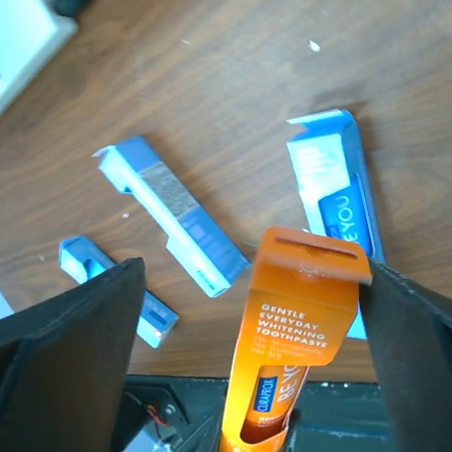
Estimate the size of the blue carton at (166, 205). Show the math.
Physical size ≈ 15.7 cm
Edge pixels: (115, 146), (232, 283)
Size in pixels = √((232 - 115)² + (283 - 146)²) = 180 px
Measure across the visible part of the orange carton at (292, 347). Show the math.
Physical size ≈ 3.4 cm
Edge pixels: (239, 336), (333, 356)
Size in pixels = √((333 - 239)² + (356 - 336)²) = 96 px
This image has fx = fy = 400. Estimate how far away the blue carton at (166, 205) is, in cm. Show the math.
Depth = focal length × physical size / size in pixels = 400 × 15.7 / 180 = 34.9 cm
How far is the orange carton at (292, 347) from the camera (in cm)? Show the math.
Depth = focal length × physical size / size in pixels = 400 × 3.4 / 96 = 14.2 cm
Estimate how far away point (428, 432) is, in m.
0.09
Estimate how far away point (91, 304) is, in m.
0.10
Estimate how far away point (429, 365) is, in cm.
8.6
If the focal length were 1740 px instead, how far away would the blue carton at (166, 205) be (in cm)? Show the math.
Depth = focal length × physical size / size in pixels = 1740 × 15.7 / 180 = 151.8 cm
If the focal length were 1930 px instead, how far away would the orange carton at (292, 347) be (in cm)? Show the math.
Depth = focal length × physical size / size in pixels = 1930 × 3.4 / 96 = 68.4 cm
